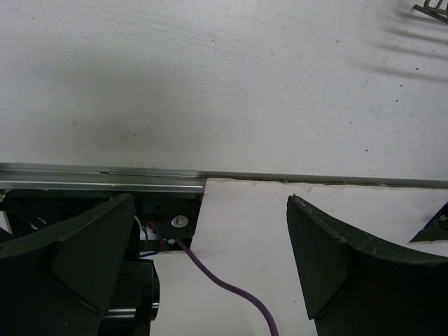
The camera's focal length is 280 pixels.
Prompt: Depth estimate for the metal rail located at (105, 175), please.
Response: 287 mm.

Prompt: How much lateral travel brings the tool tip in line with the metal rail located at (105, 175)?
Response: 113 mm left.

